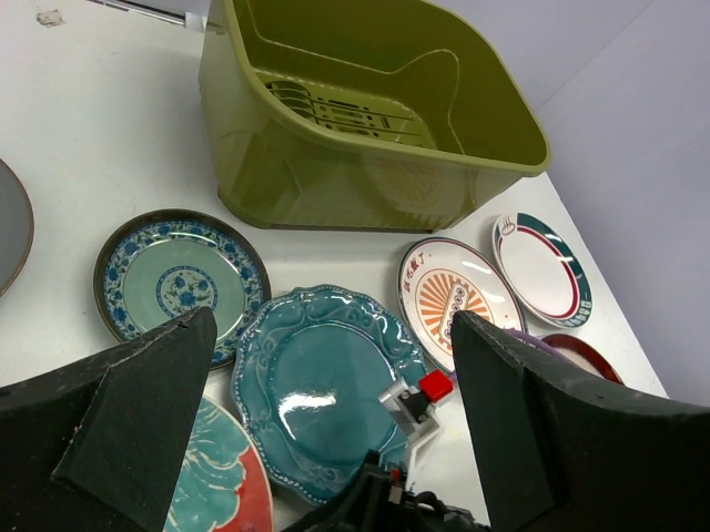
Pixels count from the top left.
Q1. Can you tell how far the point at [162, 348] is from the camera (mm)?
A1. 111 mm

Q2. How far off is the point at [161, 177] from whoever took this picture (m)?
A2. 0.442 m

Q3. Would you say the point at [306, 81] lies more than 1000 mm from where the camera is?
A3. No

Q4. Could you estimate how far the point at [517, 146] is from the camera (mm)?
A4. 545 mm

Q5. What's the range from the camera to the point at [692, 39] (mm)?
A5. 711 mm

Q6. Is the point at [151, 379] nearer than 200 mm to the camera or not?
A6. Yes

